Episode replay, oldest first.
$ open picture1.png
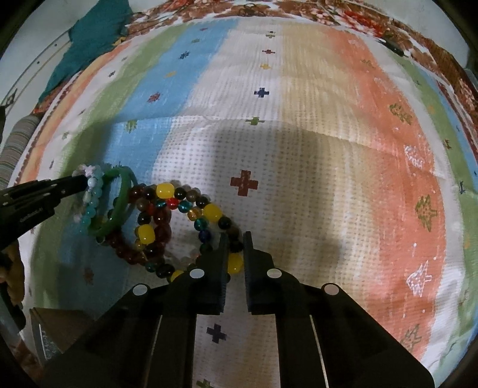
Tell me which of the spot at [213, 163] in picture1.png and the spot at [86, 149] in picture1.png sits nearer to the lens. The spot at [213, 163] in picture1.png.
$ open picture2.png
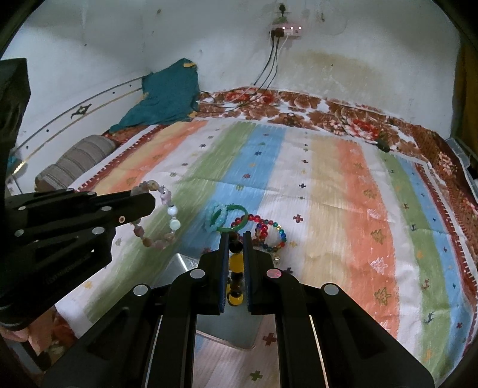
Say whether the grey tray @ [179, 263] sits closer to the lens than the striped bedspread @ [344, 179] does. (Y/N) Y.
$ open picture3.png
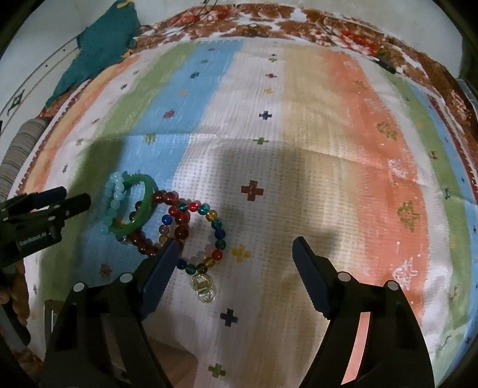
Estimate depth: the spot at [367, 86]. About 10.2 inches.
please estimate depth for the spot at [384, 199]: About 6.2 inches.
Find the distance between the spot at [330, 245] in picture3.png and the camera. About 5.8 inches.
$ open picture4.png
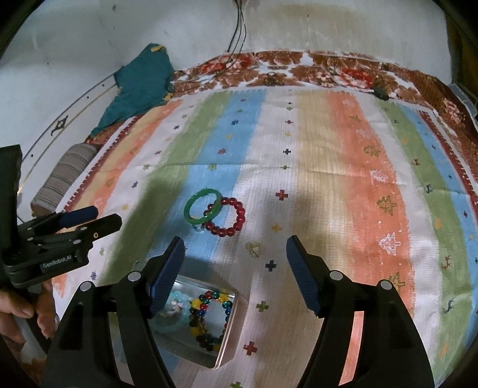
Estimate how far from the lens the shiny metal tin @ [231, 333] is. About 6.8 inches.
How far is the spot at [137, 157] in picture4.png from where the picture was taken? About 18.4 inches.
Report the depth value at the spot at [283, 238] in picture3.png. About 6.0 inches.
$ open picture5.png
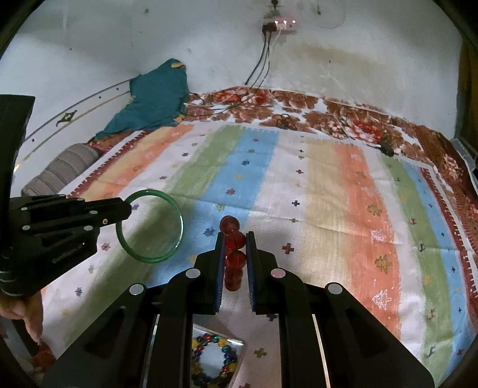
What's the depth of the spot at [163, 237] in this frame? About 12.5 inches.
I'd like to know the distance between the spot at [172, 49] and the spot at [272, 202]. About 43.4 inches.
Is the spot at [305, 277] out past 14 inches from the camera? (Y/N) N.
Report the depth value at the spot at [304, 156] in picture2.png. About 20.8 inches.
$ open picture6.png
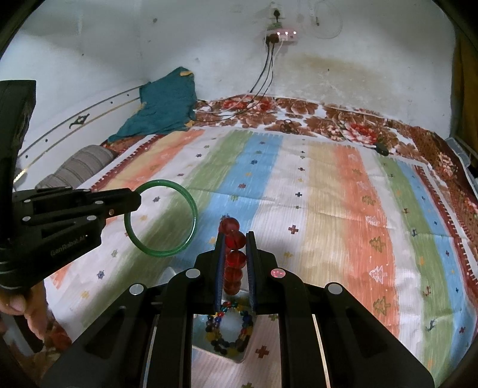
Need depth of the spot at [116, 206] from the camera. About 4.8 inches.
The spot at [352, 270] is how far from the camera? About 10.3 inches.
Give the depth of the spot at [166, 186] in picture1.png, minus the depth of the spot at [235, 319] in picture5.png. -3.1 inches.
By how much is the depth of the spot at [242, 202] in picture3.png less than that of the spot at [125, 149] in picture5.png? 17.4 inches.
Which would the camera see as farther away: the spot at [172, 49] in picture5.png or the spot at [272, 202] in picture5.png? The spot at [172, 49] in picture5.png.
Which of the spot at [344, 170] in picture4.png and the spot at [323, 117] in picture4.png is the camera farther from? The spot at [323, 117] in picture4.png.
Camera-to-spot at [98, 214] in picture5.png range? About 4.5 inches.
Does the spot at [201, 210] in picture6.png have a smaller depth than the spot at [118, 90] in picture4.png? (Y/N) Y.
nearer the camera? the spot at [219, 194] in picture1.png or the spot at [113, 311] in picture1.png The spot at [113, 311] in picture1.png.
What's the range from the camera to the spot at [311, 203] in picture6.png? About 15.6 inches.
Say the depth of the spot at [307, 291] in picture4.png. About 3.1 inches.
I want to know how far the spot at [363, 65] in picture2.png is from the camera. About 23.7 inches.
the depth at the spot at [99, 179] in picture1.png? About 5.9 inches.
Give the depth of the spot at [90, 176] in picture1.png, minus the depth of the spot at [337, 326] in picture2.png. 4.2 inches.
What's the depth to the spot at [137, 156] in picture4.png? About 18.6 inches.
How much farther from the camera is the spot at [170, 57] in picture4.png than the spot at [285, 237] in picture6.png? 18.9 inches.
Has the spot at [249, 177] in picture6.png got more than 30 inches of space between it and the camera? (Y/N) N.
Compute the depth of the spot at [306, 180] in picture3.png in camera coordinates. About 6.8 inches.
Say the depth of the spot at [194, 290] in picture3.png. About 5.5 inches.
